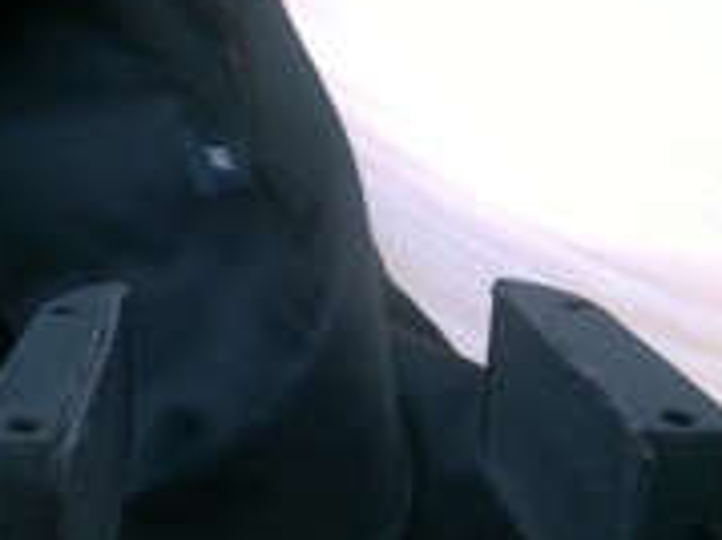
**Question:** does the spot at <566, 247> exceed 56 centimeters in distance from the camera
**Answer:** No.

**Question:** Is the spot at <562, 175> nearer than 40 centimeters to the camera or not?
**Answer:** Yes.

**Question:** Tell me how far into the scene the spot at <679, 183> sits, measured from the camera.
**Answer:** Estimated at 27.8 centimeters.

